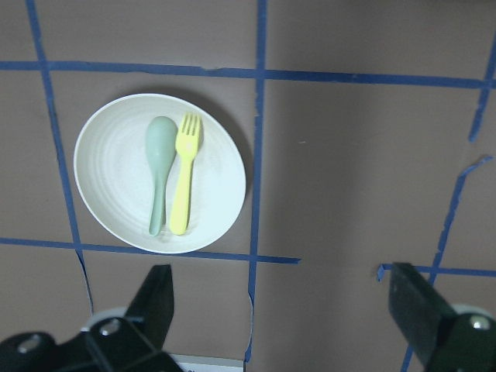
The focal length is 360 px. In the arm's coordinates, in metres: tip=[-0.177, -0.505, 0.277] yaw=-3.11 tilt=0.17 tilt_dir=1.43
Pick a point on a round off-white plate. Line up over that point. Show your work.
Round off-white plate: at (112, 173)
Going straight down, the gripper lands at: (276, 131)
Gap right in the picture ≈ -0.199 m
Gap up in the picture ≈ -0.052 m
Picture right, in the arm's axes = (cos(yaw), sin(yaw)) = (cos(-3.11), sin(-3.11)) = (-1.000, -0.032)
Picture up, in the arm's axes = (-sin(yaw), cos(yaw)) = (0.032, -1.000)
Move = gap right × picture right + gap up × picture up = -0.199 × (-1.000, -0.032) + (-0.052) × (0.032, -1.000) = (0.197, 0.058) m
Goal = tip + move = (-0.177, -0.505) + (0.197, 0.058) = (0.020, -0.447) m
Length of the move = √(0.197² + 0.058²) = 0.205 m
Lined up to begin with (within 0.02 m)? 0.205 ≥ 0.02, so no
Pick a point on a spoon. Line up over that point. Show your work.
Spoon: at (163, 129)
Going straight down, the gripper lands at: (276, 131)
Gap right in the picture ≈ -0.128 m
Gap up in the picture ≈ 0.004 m
Picture right, in the arm's axes = (cos(yaw), sin(yaw)) = (cos(-3.11), sin(-3.11)) = (-1.000, -0.032)
Picture up, in the arm's axes = (-sin(yaw), cos(yaw)) = (0.032, -1.000)
Move = gap right × picture right + gap up × picture up = -0.128 × (-1.000, -0.032) + 0.004 × (0.032, -1.000) = (0.128, 0.000) m
Goal = tip + move = (-0.177, -0.505) + (0.128, 0.000) = (-0.049, -0.505) m
Length of the move = √(0.128² + 0.000²) = 0.128 m
Lined up to begin with (within 0.02 m)? 0.128 ≥ 0.02, so no
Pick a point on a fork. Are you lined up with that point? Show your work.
Fork: at (188, 135)
Going straight down, the gripper lands at: (276, 131)
Gap right in the picture ≈ -0.097 m
Gap up in the picture ≈ -0.001 m
Picture right, in the arm's axes = (cos(yaw), sin(yaw)) = (cos(-3.11), sin(-3.11)) = (-1.000, -0.032)
Picture up, in the arm's axes = (-sin(yaw), cos(yaw)) = (0.032, -1.000)
Move = gap right × picture right + gap up × picture up = -0.097 × (-1.000, -0.032) + (-0.001) × (0.032, -1.000) = (0.097, 0.004) m
Goal = tip + move = (-0.177, -0.505) + (0.097, 0.004) = (-0.080, -0.501) m
Length of the move = √(0.097² + 0.004²) = 0.097 m
Lined up (within 0.02 m)? 0.097 ≥ 0.02, so no
